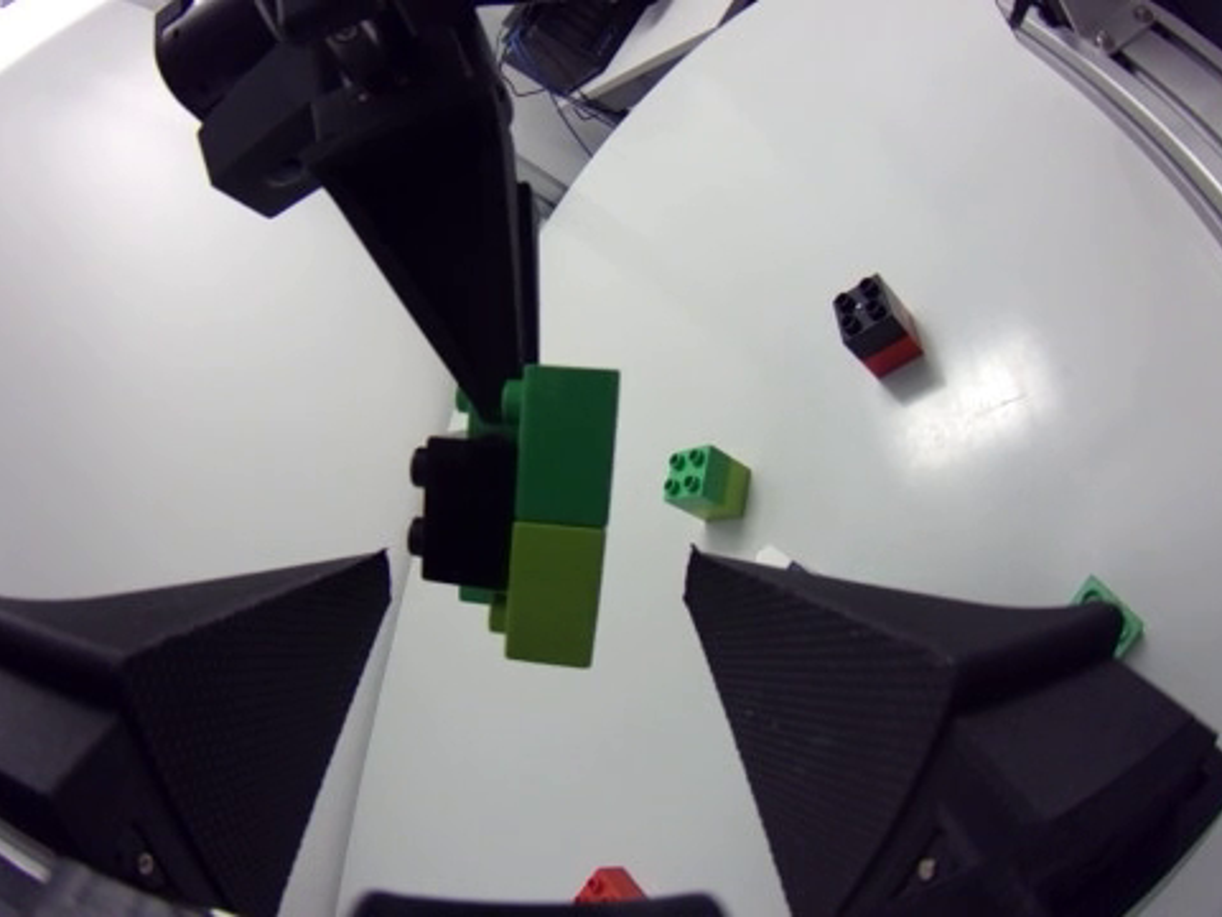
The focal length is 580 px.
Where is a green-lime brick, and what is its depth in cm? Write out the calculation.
Position in the image: (556, 551)
Opposite edges: (510, 591), (599, 598)
Span in the image = sqrt((599 - 510)^2 + (598 - 591)^2) = 89 px
Actual span: about 1.8 cm
Distance = focal length * actual span / span in the image = 580 * 1.8 / 89 = 11.7 cm
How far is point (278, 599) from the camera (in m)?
0.066
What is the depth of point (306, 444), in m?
0.789
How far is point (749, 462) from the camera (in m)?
0.334
